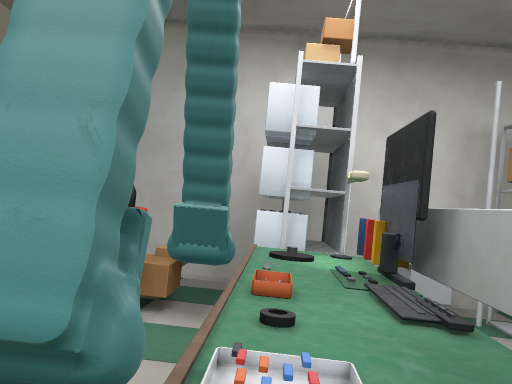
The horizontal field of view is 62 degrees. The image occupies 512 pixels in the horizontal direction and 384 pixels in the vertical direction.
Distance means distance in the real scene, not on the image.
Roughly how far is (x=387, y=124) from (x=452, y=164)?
97.8 centimetres

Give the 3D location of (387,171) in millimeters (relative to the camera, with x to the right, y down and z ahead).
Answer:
(672, -105, 2181)

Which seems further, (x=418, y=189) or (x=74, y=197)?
(x=418, y=189)

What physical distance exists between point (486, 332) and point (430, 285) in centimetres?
67.6

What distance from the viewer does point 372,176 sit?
5.57m

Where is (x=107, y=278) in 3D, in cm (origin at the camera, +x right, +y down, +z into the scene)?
(-3.1, 1.8, 9.0)

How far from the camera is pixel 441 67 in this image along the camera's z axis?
557.0 centimetres

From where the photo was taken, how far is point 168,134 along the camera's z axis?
18.795ft

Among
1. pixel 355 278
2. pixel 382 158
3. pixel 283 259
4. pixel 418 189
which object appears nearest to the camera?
pixel 418 189

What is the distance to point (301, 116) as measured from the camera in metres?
3.56

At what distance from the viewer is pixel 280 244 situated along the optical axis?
344.0 cm

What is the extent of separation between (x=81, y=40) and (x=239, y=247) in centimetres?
558.5

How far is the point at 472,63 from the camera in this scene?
5.55 metres

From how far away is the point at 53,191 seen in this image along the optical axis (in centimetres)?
8.8

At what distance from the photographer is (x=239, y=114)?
568.8 centimetres

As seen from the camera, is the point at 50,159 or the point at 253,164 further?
the point at 253,164

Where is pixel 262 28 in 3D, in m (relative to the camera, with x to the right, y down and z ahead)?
(0.086, -2.175, 5.680)

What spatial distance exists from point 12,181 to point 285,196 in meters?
3.37

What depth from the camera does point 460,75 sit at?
5.55 meters

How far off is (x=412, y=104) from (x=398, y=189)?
13.293 feet

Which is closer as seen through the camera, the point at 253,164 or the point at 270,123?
the point at 270,123

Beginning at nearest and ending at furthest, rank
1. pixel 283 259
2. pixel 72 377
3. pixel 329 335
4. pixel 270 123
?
pixel 72 377
pixel 329 335
pixel 283 259
pixel 270 123

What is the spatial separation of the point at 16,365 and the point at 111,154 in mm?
46
